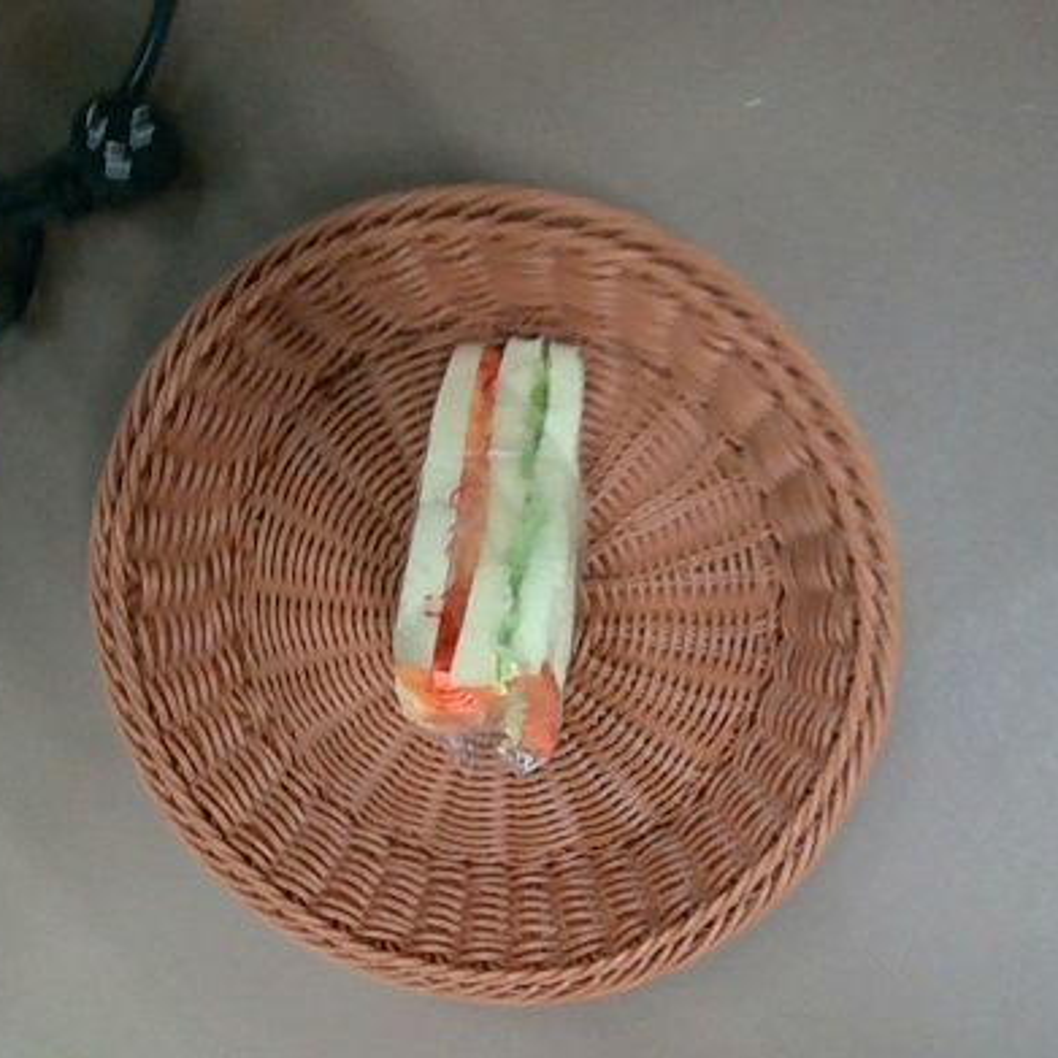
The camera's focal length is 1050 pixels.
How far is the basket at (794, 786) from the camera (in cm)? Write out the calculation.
True span ≈ 29.0 cm
Edges: (265, 252), (723, 938)
Span in pixels = √((723 − 265)² + (938 − 252)²) = 825 px
Distance = focal length × true span ÷ span in pixels = 1050 × 29.0 ÷ 825 = 36.9 cm
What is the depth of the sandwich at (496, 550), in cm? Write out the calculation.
True span ≈ 5.2 cm
Edges: (412, 537), (578, 563)
Span in pixels = √((578 − 412)² + (563 − 537)²) = 168 px
Distance = focal length × true span ÷ span in pixels = 1050 × 5.2 ÷ 168 = 32.5 cm
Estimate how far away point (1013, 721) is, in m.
0.402
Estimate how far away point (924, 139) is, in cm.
36.2
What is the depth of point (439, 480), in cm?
33.8
